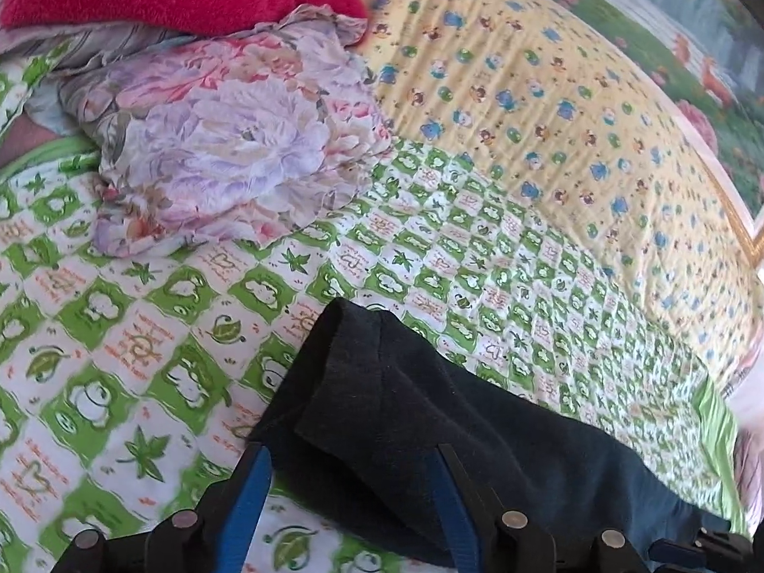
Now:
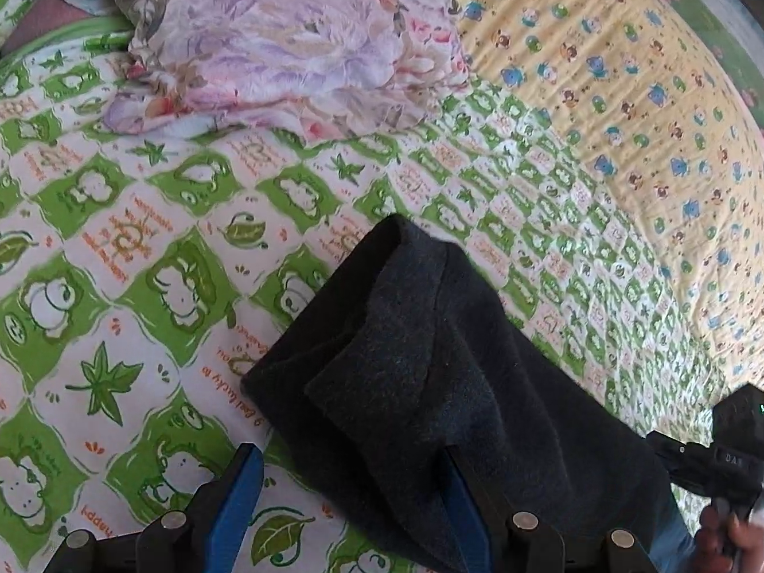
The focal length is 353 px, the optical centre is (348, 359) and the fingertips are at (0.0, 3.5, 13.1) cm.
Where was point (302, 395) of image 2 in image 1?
[293, 434]
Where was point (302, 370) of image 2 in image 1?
[289, 421]
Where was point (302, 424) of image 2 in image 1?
[297, 462]
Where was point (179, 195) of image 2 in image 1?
[172, 309]
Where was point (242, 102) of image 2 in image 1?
[203, 215]
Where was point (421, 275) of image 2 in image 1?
[363, 338]
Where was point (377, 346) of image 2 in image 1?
[339, 389]
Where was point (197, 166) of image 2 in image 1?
[180, 282]
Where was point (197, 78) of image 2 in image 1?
[163, 199]
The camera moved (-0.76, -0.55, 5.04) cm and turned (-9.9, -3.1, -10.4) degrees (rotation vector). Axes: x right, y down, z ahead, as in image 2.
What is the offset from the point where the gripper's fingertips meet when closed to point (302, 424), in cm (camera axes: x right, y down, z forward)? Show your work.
Same point in image 1: (297, 462)
Lens distortion: too large to triangulate
Depth: about 12.0 cm
Right of the camera = (x - centre x) * depth / focal length = (302 - 348) * 12.0 / 353 = -1.6 cm
Down from the camera = (y - centre y) * depth / focal length = (424 - 359) * 12.0 / 353 = 2.2 cm
Offset = (right, down, depth) - fingertips = (-1.6, 2.2, 12.0) - (0.0, 3.5, 13.1) = (-1.6, -1.3, -1.1) cm
Between the fingers? maybe
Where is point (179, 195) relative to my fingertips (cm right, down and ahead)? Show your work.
Same point in image 1: (172, 309)
Lens distortion: too large to triangulate
Depth: about 13.7 cm
Right of the camera: about -7.8 cm
Down from the camera: about -7.6 cm
Offset = (right, down, depth) - fingertips = (-7.8, -7.6, 13.7) - (0.0, 3.5, 13.1) = (-7.8, -11.1, 0.6) cm
Between the fingers? no
